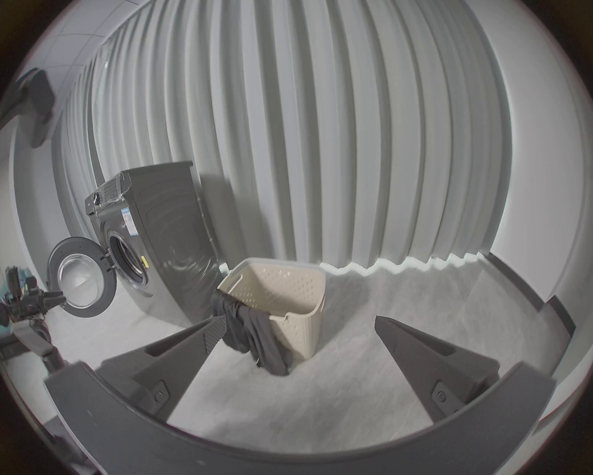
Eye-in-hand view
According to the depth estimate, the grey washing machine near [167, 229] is 58.8 cm from the camera.
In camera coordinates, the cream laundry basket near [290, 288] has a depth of 72.3 cm.
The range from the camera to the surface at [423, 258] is 100.3 cm.
